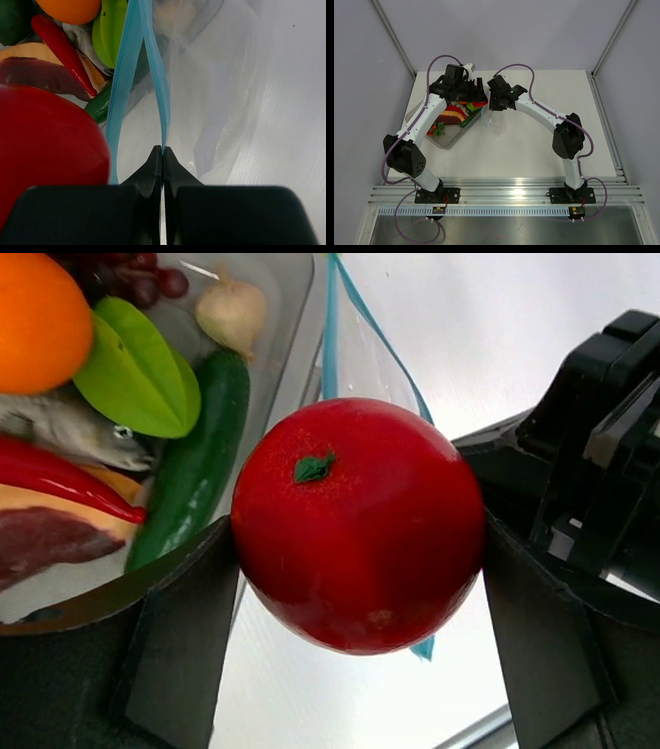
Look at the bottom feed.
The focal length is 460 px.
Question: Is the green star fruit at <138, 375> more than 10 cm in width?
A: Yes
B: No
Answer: B: No

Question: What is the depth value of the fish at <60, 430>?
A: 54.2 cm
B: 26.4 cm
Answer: B: 26.4 cm

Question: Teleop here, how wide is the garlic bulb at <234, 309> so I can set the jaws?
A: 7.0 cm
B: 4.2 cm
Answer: B: 4.2 cm

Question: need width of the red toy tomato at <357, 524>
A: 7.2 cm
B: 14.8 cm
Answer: A: 7.2 cm

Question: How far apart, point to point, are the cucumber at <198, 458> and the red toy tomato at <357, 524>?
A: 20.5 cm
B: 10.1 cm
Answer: A: 20.5 cm

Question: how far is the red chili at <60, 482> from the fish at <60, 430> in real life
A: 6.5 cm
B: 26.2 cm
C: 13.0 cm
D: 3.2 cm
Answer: D: 3.2 cm

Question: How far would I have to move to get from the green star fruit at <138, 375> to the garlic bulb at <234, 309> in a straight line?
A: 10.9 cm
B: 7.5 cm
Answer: B: 7.5 cm

